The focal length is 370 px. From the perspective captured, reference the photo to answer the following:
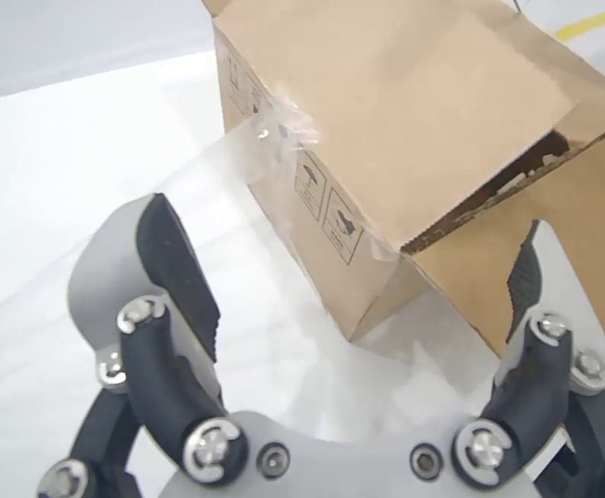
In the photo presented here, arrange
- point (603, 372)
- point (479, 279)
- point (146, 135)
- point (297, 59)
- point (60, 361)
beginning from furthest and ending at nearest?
1. point (146, 135)
2. point (60, 361)
3. point (297, 59)
4. point (479, 279)
5. point (603, 372)

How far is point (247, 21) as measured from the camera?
24.8cm

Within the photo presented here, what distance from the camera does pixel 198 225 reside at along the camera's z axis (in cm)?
36.4

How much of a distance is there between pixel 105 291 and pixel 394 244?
13.6 centimetres

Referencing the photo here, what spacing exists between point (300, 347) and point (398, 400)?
89 mm

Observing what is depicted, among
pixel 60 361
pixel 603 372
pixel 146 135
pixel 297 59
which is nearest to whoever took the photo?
pixel 603 372

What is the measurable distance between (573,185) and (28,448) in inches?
15.95

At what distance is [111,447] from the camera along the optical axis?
84 millimetres

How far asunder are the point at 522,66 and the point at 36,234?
407mm

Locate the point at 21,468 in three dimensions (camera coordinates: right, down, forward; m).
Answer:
(-0.187, 0.146, 0.271)

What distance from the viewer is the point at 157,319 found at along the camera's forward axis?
86 millimetres

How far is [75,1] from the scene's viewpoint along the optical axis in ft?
5.153

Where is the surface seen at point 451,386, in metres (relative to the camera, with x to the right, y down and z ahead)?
(0.124, 0.115, 0.305)

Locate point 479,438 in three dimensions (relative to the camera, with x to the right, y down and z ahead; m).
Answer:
(0.030, 0.032, 0.062)

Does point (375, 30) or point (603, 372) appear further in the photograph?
point (375, 30)

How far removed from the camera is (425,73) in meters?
0.193

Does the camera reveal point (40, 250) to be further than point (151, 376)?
Yes

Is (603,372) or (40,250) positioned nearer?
(603,372)

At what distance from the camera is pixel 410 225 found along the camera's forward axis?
18.8 centimetres

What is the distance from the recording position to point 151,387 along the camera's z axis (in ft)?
0.254

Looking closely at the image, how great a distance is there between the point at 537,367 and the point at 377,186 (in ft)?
0.451

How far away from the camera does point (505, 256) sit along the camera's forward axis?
18.4 centimetres

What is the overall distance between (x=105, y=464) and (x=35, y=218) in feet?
1.160
